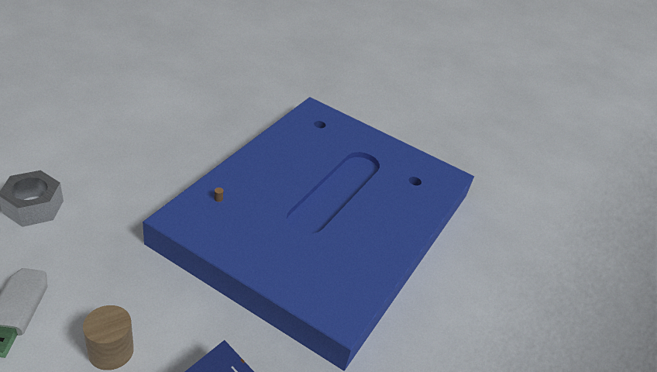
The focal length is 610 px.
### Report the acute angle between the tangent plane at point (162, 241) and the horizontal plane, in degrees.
~90°.

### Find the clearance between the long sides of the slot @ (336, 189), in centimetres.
~2.1 cm.

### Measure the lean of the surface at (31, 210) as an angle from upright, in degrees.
~0°.

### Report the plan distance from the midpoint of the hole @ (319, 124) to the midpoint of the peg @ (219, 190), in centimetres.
~9.6 cm.

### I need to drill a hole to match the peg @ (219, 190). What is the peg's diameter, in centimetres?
~0.5 cm.

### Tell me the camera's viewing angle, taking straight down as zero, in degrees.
~49°.

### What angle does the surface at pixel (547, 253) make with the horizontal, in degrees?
~0°.

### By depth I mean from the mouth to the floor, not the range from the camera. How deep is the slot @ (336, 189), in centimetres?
~0.4 cm.

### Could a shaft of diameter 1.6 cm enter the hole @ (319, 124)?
No.

